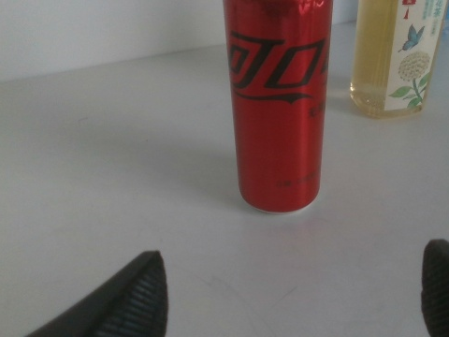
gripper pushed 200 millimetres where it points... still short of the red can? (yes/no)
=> no
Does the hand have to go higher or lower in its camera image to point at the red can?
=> Up, in the image.
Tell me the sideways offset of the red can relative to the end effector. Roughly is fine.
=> About 6 millimetres to the left, I think.
